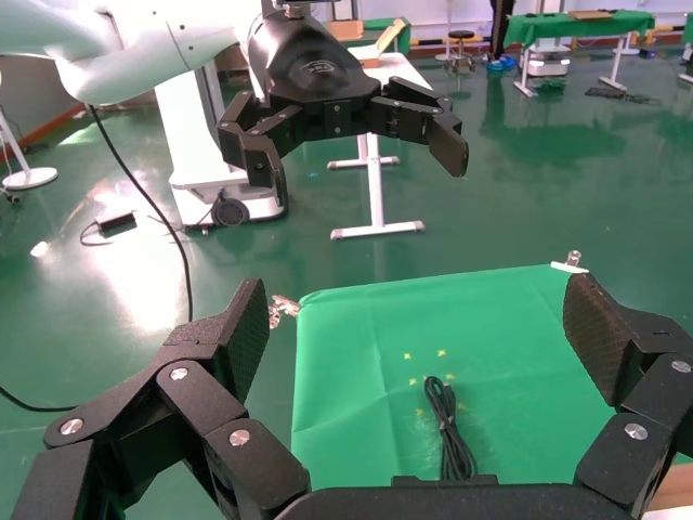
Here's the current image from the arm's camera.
Operator: what depth is the spot at pixel x=396, y=319 at
Robot: 86.7 cm
Operator: i need the depth for the spot at pixel x=547, y=467
Robot: 59.7 cm
Operator: Tell me: the spot at pixel x=316, y=387 or the spot at pixel x=562, y=438, which is nearer the camera?
Robot: The spot at pixel x=562, y=438
Operator: How far away from the viewer does the spot at pixel x=526, y=351 sit?
Robot: 77.7 cm
Operator: The spot at pixel x=396, y=319 and the spot at pixel x=316, y=387: distance?
Robot: 20.6 cm
Operator: How much distance lies between the spot at pixel x=444, y=385 and the spot at pixel x=526, y=351, point to point?
Robot: 17.0 cm
Operator: the depth at the spot at pixel x=425, y=363?
Robot: 77.2 cm
Operator: I'd like the distance from the camera to the spot at pixel x=444, y=385.
Robot: 71.8 cm
